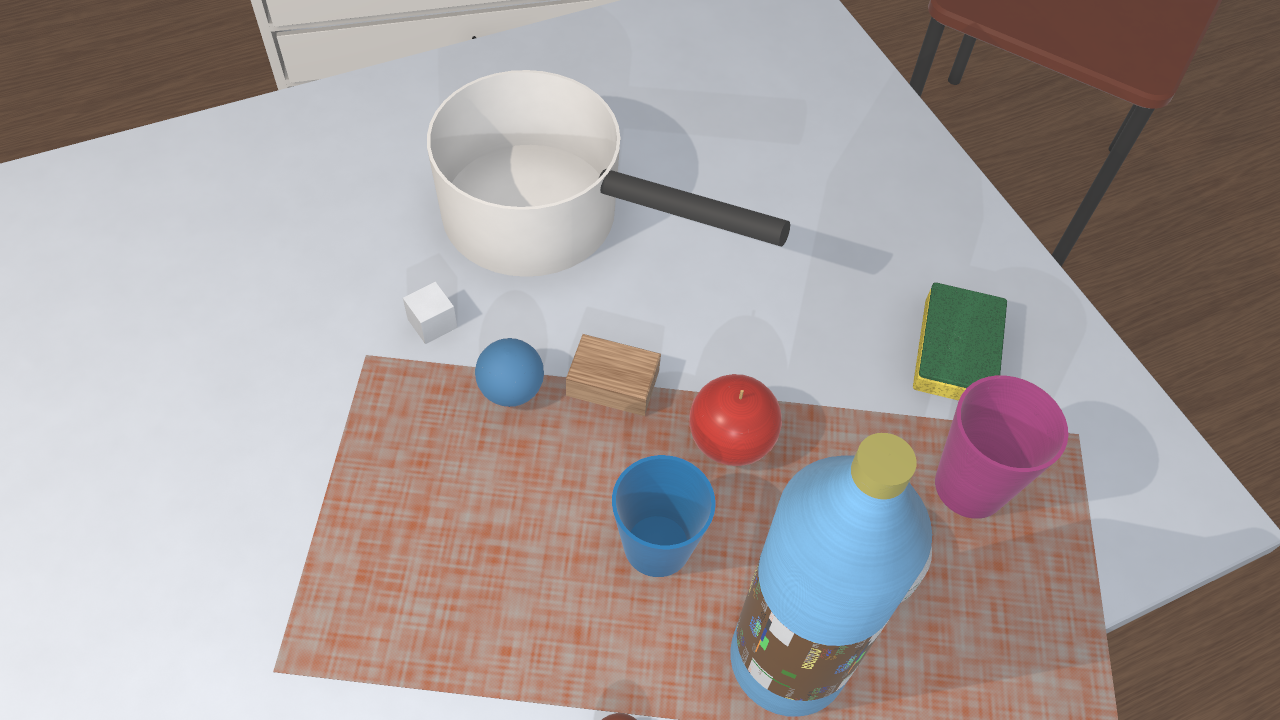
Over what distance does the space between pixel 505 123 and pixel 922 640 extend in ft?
1.979

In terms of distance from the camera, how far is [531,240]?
0.949m

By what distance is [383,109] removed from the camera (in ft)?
3.615

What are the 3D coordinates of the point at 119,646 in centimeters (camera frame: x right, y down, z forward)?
(-37.9, 20.9, 79.1)

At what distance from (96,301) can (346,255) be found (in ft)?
0.714

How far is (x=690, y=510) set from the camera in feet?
2.734

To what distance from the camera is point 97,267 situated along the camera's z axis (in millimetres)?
978

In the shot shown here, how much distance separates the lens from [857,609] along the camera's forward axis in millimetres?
604

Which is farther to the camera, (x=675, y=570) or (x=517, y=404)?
(x=517, y=404)

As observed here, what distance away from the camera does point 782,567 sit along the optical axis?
2.026 feet

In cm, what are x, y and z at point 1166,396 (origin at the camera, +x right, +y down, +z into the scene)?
(46.1, 3.2, 95.2)

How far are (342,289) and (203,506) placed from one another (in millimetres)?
229

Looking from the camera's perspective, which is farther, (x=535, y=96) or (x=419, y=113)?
(x=419, y=113)

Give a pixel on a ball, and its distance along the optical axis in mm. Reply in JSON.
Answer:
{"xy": [509, 372], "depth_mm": 873}

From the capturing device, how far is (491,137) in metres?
1.057

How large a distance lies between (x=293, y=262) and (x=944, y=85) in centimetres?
185.4

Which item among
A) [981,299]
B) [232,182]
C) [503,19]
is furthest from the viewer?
[503,19]

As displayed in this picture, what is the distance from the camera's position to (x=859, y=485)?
1.819 ft
